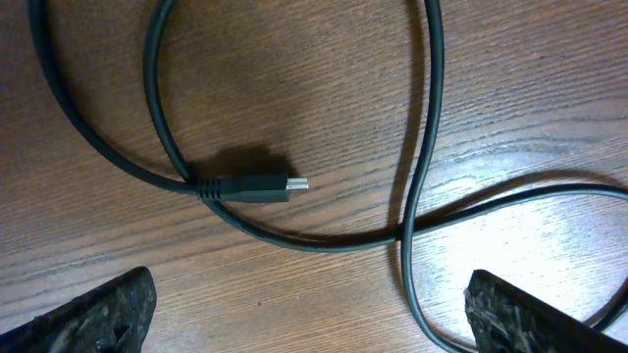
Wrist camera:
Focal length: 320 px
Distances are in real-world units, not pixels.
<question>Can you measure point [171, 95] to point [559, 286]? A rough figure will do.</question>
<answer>24 cm</answer>
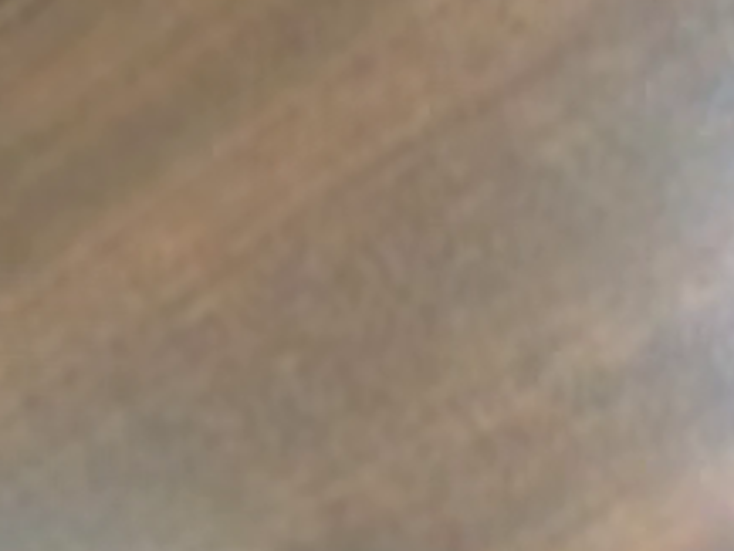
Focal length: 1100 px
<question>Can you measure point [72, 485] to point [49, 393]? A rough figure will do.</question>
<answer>3 cm</answer>
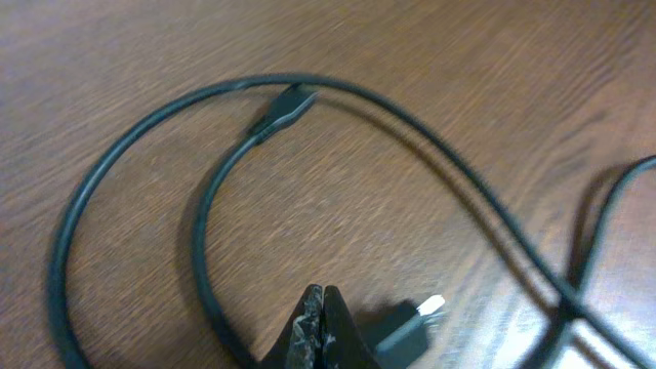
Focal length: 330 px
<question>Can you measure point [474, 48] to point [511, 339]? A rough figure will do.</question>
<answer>19 cm</answer>
